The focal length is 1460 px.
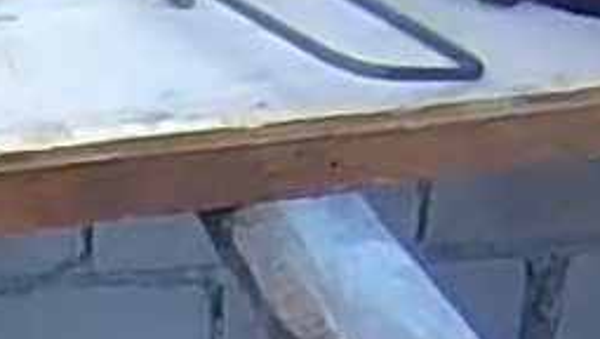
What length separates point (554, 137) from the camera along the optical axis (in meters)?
1.01

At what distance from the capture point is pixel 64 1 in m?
1.12

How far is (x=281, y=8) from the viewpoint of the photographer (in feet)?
3.52

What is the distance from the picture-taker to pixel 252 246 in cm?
90.9

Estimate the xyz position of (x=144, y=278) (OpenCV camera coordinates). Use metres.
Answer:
(-0.193, 0.136, 1.809)

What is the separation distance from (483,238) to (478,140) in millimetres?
882

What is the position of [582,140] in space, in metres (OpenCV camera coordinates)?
(0.193, -0.020, 1.018)

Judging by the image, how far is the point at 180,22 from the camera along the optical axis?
1.08 metres

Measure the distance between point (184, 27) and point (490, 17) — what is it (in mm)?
226

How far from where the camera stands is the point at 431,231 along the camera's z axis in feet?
6.01

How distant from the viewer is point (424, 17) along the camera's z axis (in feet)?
3.56

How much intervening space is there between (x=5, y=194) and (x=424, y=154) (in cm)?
27.7

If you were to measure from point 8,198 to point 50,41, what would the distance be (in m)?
0.19

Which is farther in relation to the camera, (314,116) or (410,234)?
(410,234)

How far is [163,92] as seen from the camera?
968 mm

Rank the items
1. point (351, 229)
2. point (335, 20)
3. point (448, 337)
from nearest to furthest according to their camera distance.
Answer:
point (448, 337) → point (351, 229) → point (335, 20)

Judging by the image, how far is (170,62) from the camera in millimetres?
1009

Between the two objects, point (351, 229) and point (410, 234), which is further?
point (410, 234)

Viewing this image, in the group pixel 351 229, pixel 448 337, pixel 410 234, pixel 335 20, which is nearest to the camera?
pixel 448 337

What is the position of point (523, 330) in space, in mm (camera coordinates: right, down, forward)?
(295, 213, 1951)

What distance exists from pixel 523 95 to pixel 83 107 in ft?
0.96

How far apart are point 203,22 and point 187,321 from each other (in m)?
0.83

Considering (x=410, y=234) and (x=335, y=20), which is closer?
(x=335, y=20)
